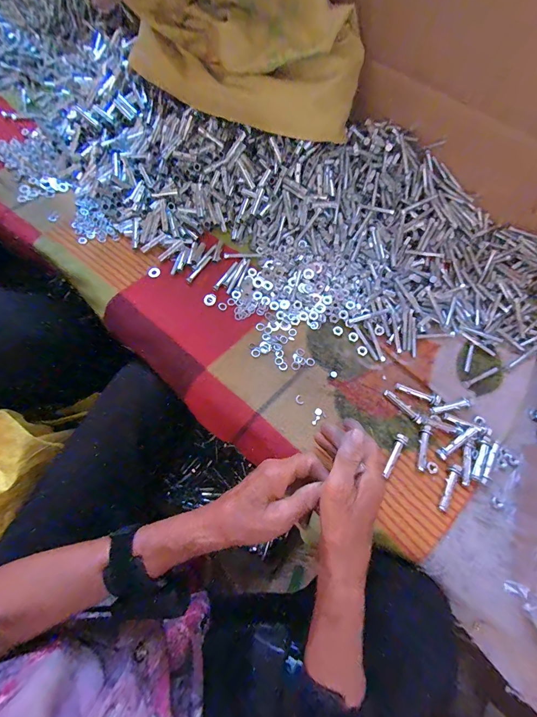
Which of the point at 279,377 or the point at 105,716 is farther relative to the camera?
the point at 279,377

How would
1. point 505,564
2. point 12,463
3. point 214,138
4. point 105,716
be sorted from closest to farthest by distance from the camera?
point 105,716 → point 505,564 → point 12,463 → point 214,138

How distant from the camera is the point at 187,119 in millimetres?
498

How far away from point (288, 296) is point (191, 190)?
0.755ft

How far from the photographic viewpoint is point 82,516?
18.30 inches

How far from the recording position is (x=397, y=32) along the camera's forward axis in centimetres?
48.2

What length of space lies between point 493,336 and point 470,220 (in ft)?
0.657

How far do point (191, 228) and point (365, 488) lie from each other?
436 mm

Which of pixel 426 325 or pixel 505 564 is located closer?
pixel 505 564

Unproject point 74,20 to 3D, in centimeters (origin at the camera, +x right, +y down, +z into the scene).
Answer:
(-38.4, -67.0, 62.1)

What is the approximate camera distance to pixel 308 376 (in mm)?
419

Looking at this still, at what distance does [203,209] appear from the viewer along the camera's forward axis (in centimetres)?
48.9

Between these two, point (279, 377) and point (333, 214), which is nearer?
point (279, 377)

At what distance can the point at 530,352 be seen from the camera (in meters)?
0.432

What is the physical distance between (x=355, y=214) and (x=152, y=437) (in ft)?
1.561

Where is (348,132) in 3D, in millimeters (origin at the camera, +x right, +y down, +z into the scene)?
(124, -350, 486)

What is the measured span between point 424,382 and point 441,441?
0.075 metres

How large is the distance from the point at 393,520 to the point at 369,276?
322 millimetres

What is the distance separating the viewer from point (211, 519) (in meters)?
0.286

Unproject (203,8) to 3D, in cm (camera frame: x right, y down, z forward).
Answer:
(-8.6, -46.0, 41.2)

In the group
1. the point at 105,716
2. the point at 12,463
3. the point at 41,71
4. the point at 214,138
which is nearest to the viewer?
the point at 105,716

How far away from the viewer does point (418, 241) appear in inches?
19.30

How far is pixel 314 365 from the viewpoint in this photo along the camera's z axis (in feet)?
1.398
